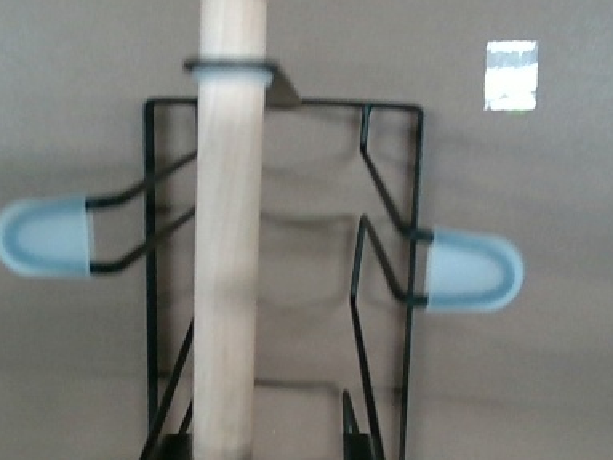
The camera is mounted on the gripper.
Estimate the camera's range to point (108, 221). Report lengths in cm.
~30.8 cm
point (20, 455) further than 20 cm from cam
yes
So how far away from us is point (215, 310) in this picture (cm)?
~13.0 cm
which one closer to camera, point (479, 255) or point (380, 247)?
point (479, 255)
